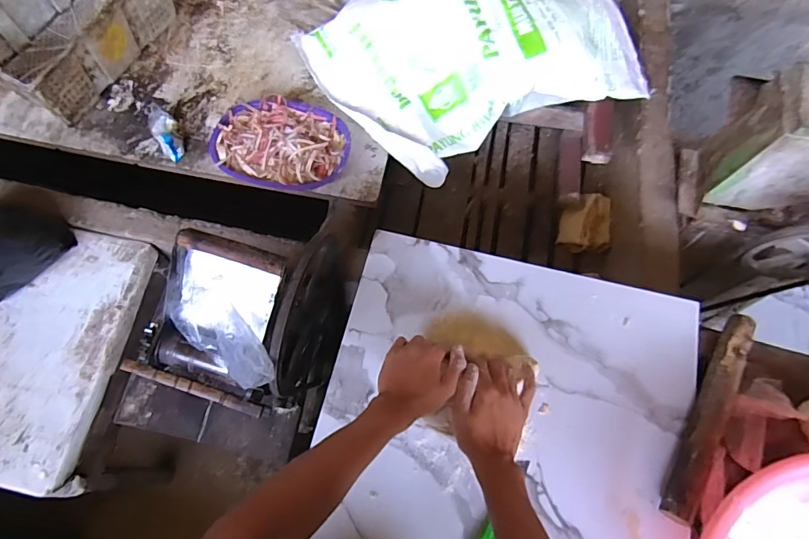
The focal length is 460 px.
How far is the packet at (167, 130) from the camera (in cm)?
106.8
